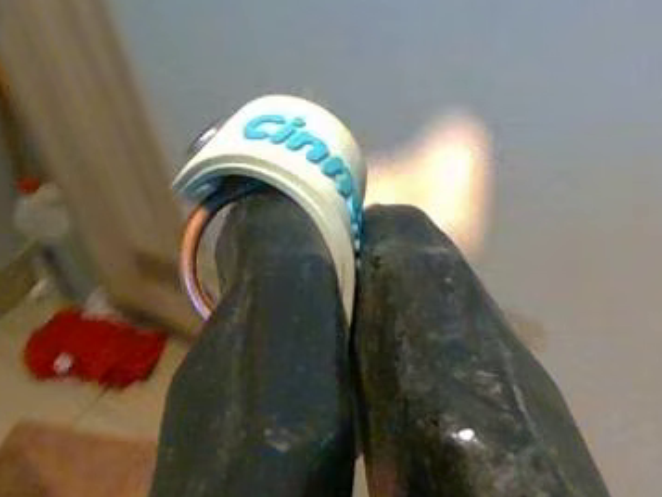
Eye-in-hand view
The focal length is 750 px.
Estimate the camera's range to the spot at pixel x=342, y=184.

9.0cm

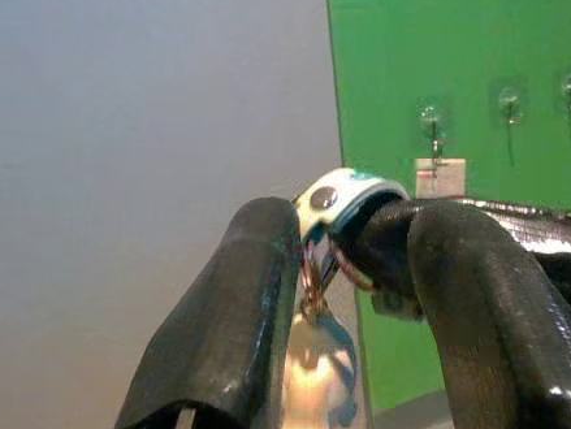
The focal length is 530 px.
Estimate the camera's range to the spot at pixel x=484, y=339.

6.9cm

